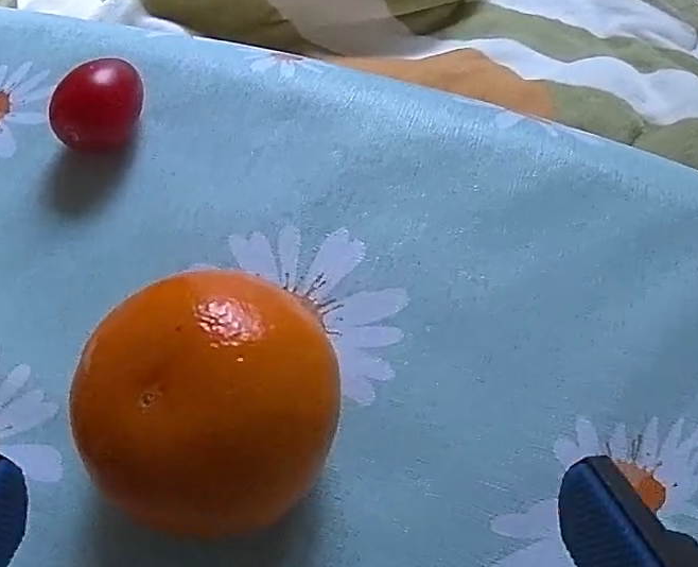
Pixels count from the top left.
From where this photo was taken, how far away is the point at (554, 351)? 16.7 centimeters
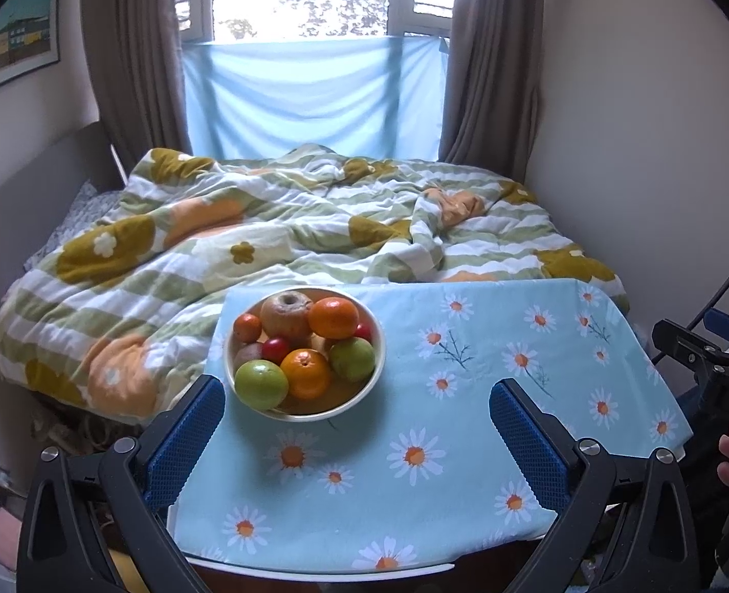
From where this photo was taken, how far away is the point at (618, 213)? 81.4 centimeters
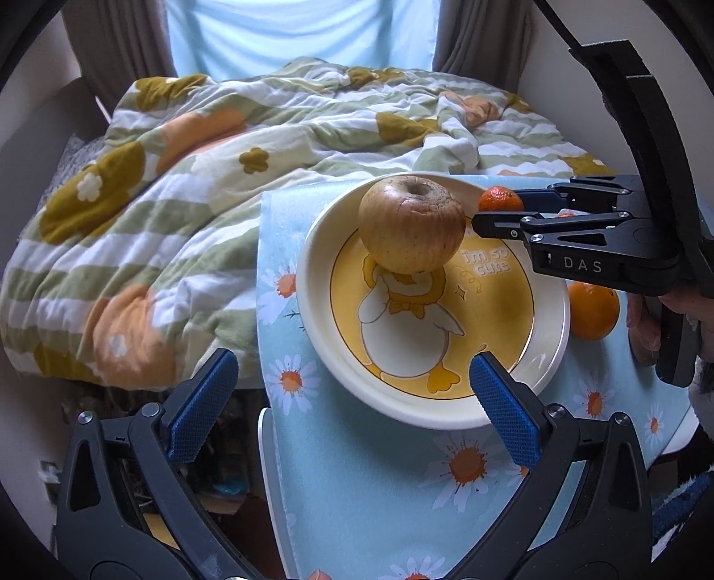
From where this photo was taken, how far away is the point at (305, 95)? 68.1 centimeters
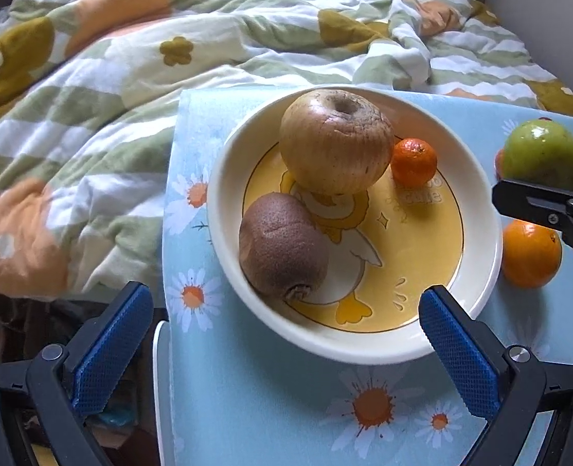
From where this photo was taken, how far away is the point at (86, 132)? 45.3 centimeters
